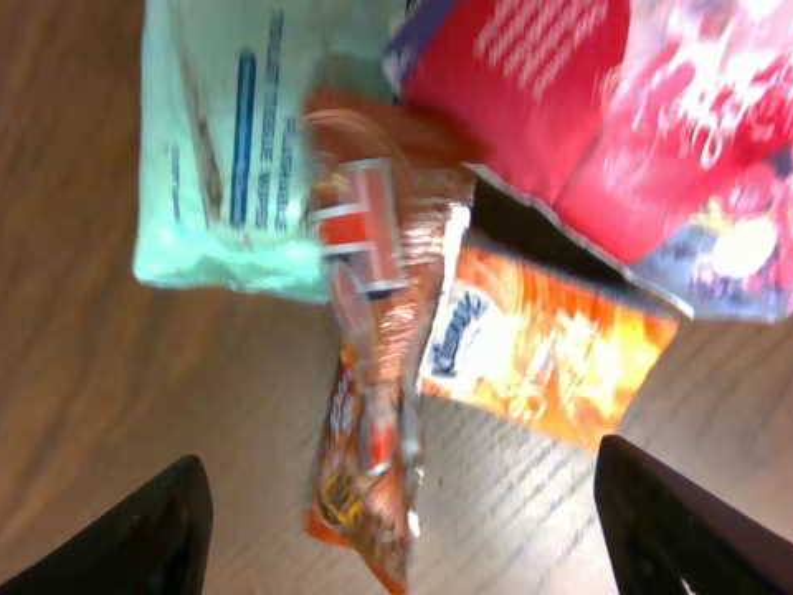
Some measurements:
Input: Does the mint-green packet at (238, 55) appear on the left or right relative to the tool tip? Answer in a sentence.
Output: The mint-green packet at (238, 55) is positioned to the gripper's left.
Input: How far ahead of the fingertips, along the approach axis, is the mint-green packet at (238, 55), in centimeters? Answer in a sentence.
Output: Along the tool axis, the mint-green packet at (238, 55) sits beyond the tool tip by 9.4 cm.
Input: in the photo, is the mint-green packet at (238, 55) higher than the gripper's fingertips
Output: Yes.
